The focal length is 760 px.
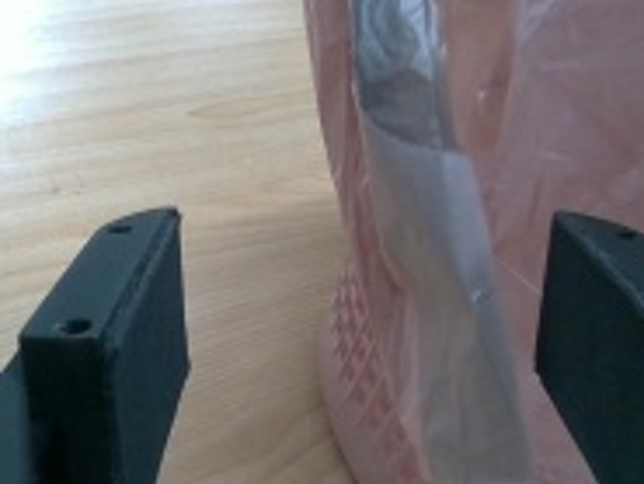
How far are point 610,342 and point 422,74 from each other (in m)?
0.045

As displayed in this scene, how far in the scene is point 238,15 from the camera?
442 mm

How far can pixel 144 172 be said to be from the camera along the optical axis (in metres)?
0.332

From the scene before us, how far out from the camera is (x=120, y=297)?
3.36 inches

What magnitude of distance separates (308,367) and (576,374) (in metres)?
0.196

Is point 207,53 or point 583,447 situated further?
point 207,53

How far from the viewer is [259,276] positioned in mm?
313

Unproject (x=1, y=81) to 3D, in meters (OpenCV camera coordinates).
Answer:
(-0.143, -0.071, 0.340)

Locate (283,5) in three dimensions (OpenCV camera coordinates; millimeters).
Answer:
(-23, -143, 465)

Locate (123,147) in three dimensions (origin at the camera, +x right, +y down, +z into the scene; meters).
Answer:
(-0.088, -0.042, 0.338)

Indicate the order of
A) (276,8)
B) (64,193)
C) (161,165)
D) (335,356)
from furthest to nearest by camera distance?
(276,8) → (161,165) → (64,193) → (335,356)

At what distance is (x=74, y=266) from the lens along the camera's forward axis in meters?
0.093

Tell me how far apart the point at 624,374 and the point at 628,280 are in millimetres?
11

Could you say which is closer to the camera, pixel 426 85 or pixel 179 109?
pixel 426 85

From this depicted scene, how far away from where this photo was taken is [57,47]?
37.0 centimetres

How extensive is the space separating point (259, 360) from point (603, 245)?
202mm

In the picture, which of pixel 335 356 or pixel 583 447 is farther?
pixel 335 356

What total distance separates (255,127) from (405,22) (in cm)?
27.3

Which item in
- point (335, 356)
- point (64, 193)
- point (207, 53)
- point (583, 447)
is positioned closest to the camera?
point (583, 447)

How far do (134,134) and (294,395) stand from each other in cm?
14.6

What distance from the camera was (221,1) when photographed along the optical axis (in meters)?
0.447

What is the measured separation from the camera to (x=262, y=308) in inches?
11.94

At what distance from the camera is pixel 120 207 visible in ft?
1.031
